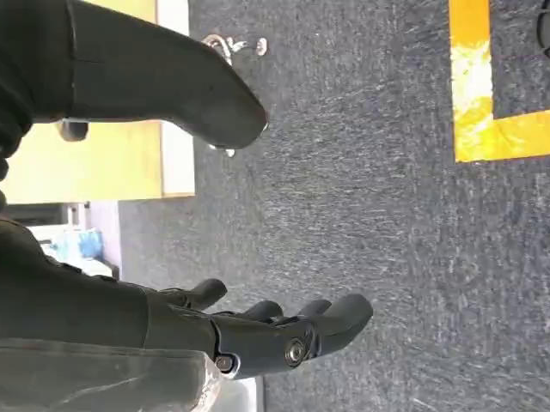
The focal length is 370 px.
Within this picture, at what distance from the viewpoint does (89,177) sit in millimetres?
1245

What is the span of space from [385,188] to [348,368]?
388 millimetres

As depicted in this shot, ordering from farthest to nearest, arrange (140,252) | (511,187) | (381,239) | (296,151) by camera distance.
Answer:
(140,252) → (296,151) → (381,239) → (511,187)

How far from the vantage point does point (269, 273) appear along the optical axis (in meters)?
1.007

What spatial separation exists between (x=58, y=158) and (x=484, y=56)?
120.4cm

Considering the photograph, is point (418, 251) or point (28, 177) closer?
point (418, 251)

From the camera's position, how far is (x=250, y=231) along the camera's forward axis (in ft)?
3.541

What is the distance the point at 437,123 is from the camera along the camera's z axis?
24.22 inches

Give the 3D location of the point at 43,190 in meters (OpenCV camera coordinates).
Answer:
(-0.756, -0.052, 1.183)

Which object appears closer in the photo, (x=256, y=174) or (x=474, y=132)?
(x=474, y=132)

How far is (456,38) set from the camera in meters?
0.585

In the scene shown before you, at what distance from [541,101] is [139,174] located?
117.6 centimetres

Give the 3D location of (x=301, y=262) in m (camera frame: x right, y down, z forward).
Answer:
(0.062, 0.136, 0.903)

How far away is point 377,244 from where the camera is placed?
0.722 meters

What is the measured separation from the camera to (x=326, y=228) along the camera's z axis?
0.833 meters

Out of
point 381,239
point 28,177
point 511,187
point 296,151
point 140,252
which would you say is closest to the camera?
point 511,187

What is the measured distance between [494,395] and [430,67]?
0.519 metres

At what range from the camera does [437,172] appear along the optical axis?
618mm

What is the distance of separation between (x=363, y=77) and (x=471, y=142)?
0.257 m

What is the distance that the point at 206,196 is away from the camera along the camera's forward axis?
1308 millimetres

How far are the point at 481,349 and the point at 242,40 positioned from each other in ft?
3.133

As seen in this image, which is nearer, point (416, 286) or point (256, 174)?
point (416, 286)

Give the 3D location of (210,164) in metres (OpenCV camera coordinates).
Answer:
(-0.225, -0.144, 1.281)
